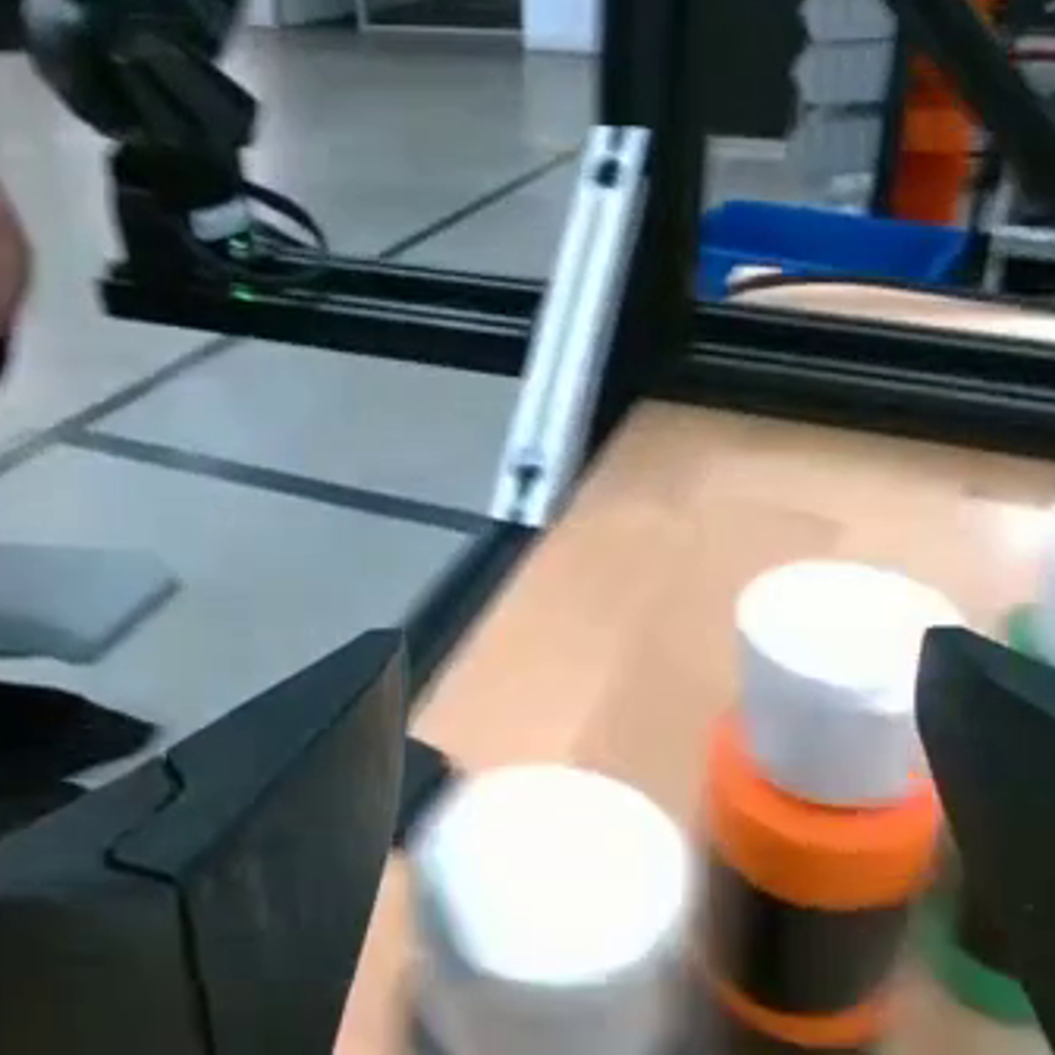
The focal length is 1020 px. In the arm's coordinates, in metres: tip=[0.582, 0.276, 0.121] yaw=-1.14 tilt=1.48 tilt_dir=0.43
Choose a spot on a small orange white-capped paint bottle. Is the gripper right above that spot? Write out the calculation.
Small orange white-capped paint bottle: pixel (827, 773)
Going straight down, the gripper lands: below the picture
Gap right in the picture ≈ 0.023 m
Gap up in the picture ≈ 0.014 m
Picture right, in the arm's axes = (cos(yaw), sin(yaw)) = (cos(-1.14), sin(-1.14)) = (0.418, -0.909)
Picture up, in the arm's axes = (-sin(yaw), cos(yaw)) = (0.909, 0.418)
Move = gap right × picture right + gap up × picture up = 0.023 × (0.418, -0.909) + 0.014 × (0.909, 0.418) = (0.022, -0.015) m
New position = tip + move = (0.582, 0.276) + (0.022, -0.015) = (0.604, 0.261) m
Length of the move = √(0.022² + (-0.015)²) = 0.027 m
Lined up (within 0.02 m)? 0.027 ≥ 0.02, so no
